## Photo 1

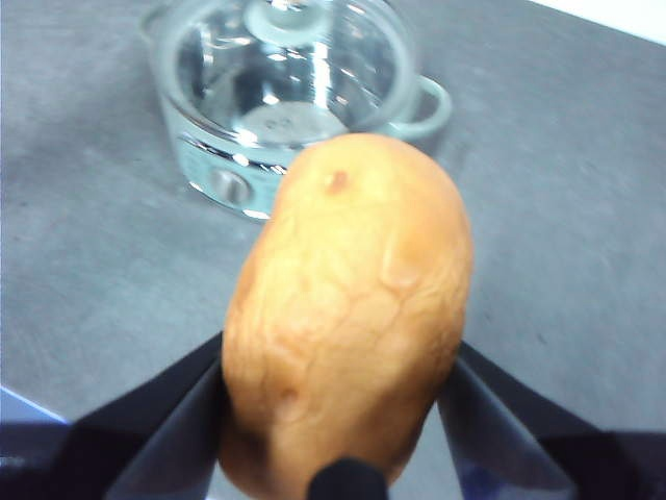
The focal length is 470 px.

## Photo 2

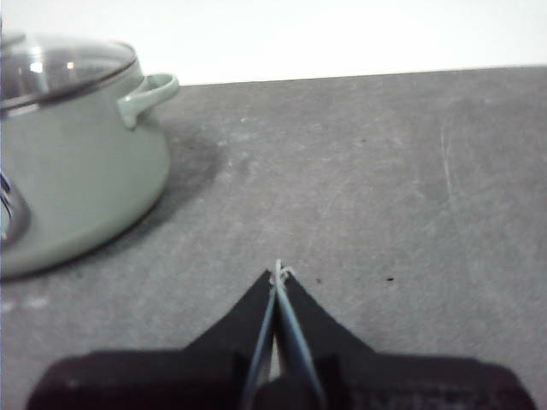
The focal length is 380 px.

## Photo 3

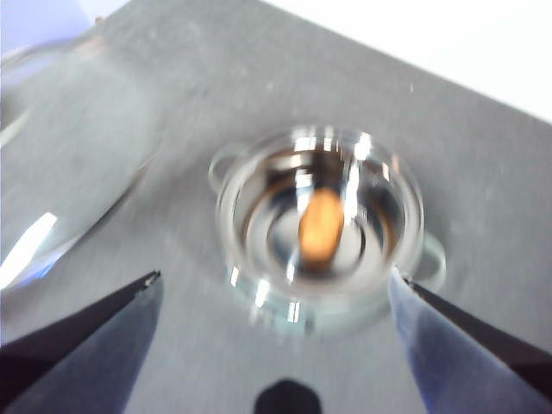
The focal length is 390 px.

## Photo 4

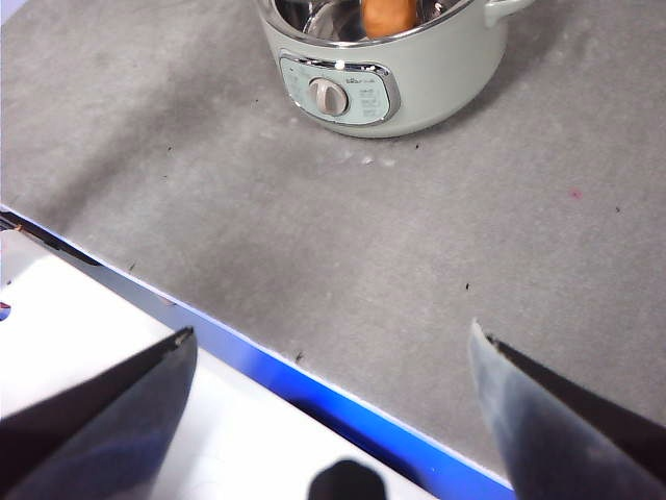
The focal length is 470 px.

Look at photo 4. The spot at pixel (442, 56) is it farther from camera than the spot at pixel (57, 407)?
Yes.
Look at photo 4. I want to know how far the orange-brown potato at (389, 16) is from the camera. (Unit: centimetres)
46.8 centimetres.
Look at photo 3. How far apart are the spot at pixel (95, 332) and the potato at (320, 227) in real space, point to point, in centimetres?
40.3 centimetres.
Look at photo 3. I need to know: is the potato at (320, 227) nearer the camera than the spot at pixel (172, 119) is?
Yes.
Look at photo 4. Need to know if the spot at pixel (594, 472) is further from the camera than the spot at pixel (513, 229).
No.
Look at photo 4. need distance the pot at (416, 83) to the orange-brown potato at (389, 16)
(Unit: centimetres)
9.8 centimetres.
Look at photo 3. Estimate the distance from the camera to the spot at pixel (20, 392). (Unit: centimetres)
6.6 centimetres.
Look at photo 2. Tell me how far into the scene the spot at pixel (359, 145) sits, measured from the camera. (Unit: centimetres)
47.4 centimetres.
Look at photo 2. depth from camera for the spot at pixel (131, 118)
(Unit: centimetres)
31.3 centimetres.
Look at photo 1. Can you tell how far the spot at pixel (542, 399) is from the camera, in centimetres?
9.5 centimetres.
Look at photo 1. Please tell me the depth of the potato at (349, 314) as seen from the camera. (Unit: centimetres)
8.3 centimetres.
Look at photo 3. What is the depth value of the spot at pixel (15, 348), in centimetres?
7.9 centimetres.
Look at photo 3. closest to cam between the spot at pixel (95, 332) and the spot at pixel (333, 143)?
The spot at pixel (95, 332).
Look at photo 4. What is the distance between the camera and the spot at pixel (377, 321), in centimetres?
41.5 centimetres.
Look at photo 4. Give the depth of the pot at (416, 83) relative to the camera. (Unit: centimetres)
42.0 centimetres.
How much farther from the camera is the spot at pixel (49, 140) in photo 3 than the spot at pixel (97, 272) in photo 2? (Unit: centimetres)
37.8 centimetres.
